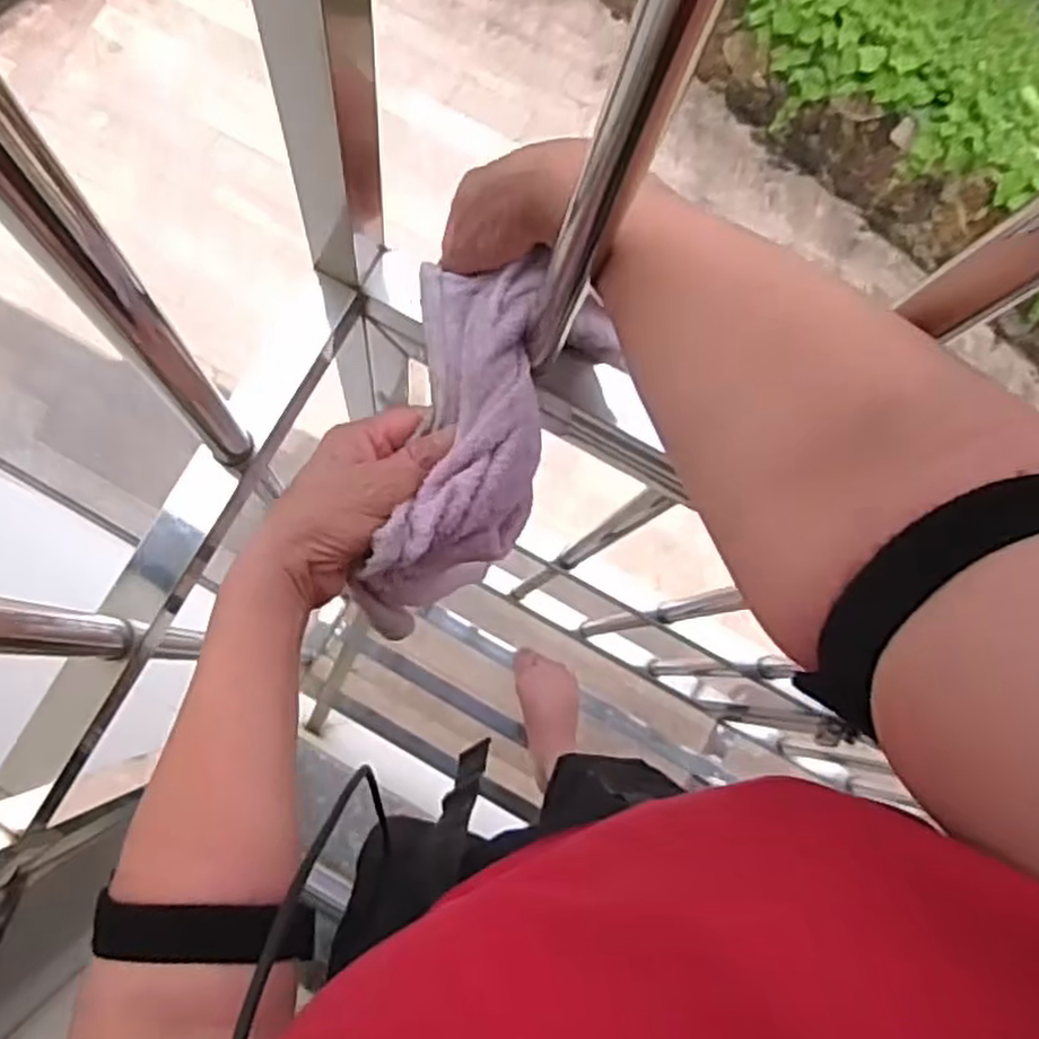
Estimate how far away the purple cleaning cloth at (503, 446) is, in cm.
44.5
